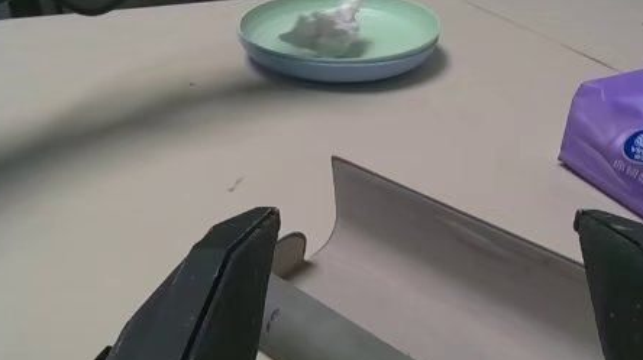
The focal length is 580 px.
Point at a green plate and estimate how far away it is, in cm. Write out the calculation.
Pixel: (398, 29)
Endpoints: (241, 20), (438, 33)
Span in pixels = sqrt((438 - 241)**2 + (33 - 20)**2) = 197 px
Physical span ~ 18.8 cm
Distance from the camera = focal length * physical span / span in pixels = 580 * 18.8 / 197 = 55.4 cm
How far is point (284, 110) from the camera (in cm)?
45.3
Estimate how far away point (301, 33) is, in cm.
49.6
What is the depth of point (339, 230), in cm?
31.2
